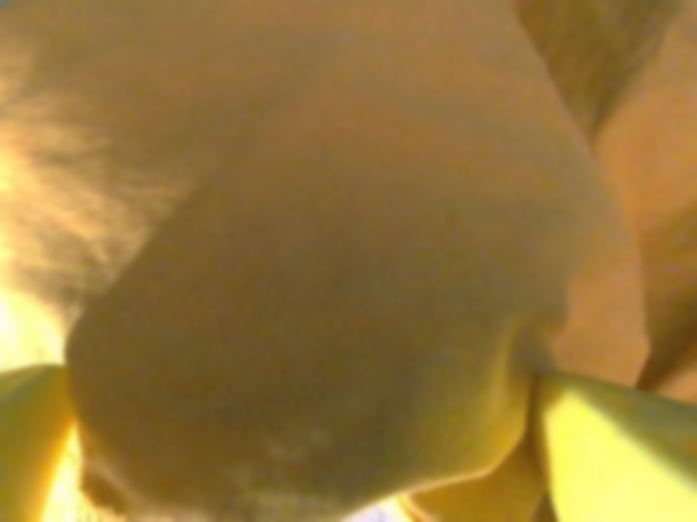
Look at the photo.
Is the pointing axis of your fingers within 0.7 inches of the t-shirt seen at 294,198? No.
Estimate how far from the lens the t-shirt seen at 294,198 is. 4 inches.
